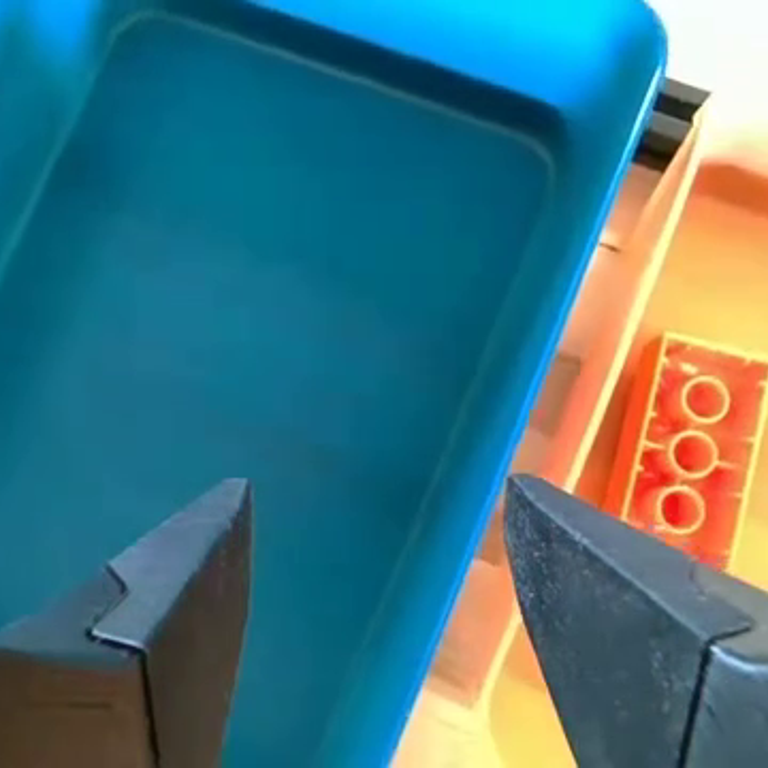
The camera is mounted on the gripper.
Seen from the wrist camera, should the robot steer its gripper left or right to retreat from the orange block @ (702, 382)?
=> left
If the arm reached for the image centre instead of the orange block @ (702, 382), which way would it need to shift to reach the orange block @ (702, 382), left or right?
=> right
